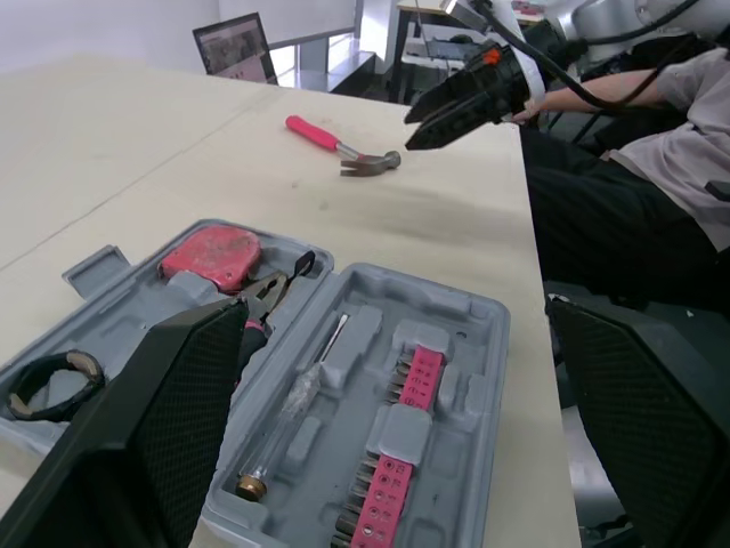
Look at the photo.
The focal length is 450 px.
> How far back from the lens is the spot at pixel (280, 296)? Use a full sentence.
Looking through the camera, the spot at pixel (280, 296) is about 29.8 cm away.
> Estimate the camera's range to the spot at pixel (703, 154). Use a full sentence.
Measured from the camera, the spot at pixel (703, 154) is 83.7 cm away.
> Estimate the distance between the camera and the spot at pixel (501, 267). Use a full sentence.
Along the camera's viewing axis, the spot at pixel (501, 267) is 36.6 cm out.
> Depth reading at the spot at pixel (290, 241)? Use a full sentence.
From the lens, the spot at pixel (290, 241) is about 33.9 cm away.
